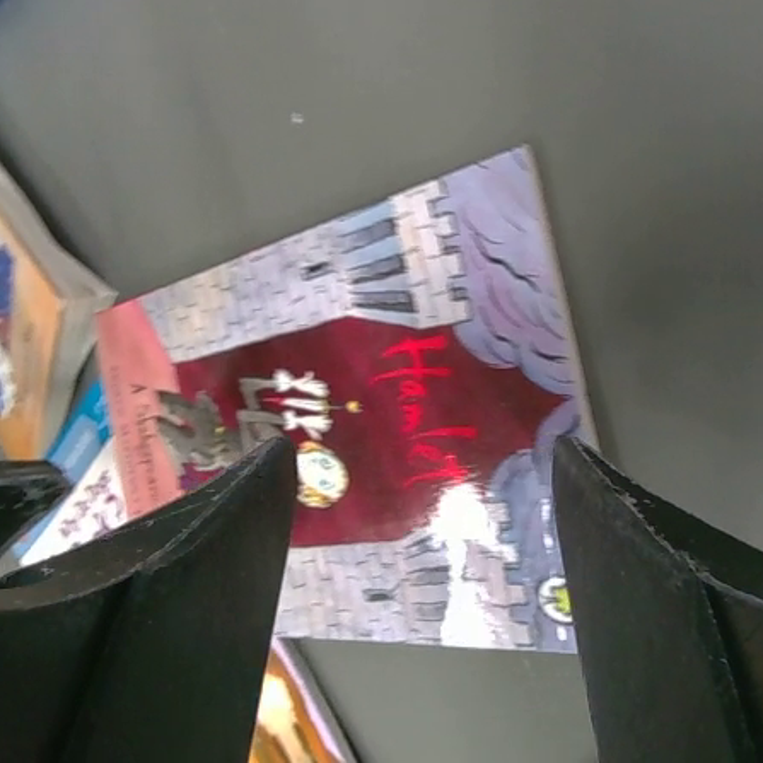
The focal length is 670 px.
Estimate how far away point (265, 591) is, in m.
0.120
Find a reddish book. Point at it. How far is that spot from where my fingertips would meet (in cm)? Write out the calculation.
Where the fingertips would meet: at (423, 450), depth ≈ 14.9 cm
Reddish book: at (396, 337), depth ≈ 19.3 cm
Ahead = object depth - fingertip depth = 19.3 - 14.9 = 4.4 cm
Right of the fingertips ≈ -0.9 cm
Down from the fingertips ≈ -2.6 cm
Distance = sqrt(ahead^2 + right^2 + down^2) = sqrt(4.4^2 + (-0.9)^2 + (-2.6)^2) = 5.2 cm
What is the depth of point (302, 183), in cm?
21.1
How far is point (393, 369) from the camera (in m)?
0.194
